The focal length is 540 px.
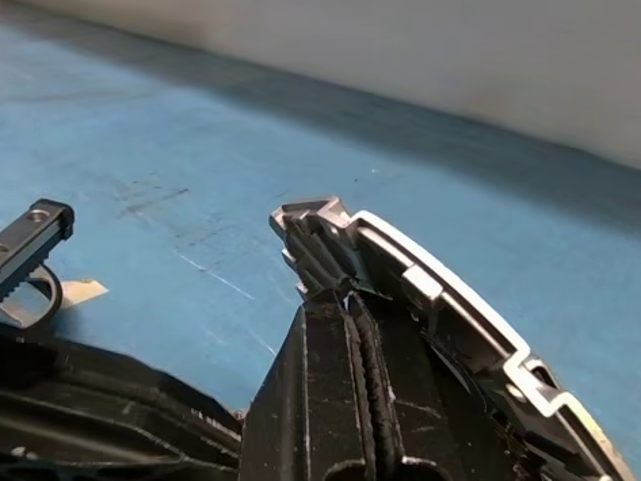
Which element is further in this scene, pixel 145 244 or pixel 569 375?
pixel 145 244

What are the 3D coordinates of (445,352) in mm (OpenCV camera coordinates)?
(18, 17, 79)

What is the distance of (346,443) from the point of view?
0.06m

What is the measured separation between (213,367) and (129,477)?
0.354 feet

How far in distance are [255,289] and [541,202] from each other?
0.24 metres

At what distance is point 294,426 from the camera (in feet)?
0.20

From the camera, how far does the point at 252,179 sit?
38.1 centimetres

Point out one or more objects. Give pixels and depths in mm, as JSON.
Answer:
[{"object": "lid", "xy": [464, 366], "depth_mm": 78}]

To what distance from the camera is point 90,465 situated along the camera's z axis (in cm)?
10.3

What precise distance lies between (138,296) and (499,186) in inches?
11.22

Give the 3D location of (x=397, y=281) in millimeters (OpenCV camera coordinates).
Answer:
(12, 6, 81)

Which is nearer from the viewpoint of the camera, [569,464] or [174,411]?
[569,464]

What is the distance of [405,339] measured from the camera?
0.251 feet

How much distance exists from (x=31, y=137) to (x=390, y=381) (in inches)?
16.97

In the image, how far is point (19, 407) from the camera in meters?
0.11

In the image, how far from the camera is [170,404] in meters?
0.11

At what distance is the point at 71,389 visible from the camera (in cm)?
11.3

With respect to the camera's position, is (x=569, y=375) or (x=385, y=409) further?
(x=569, y=375)
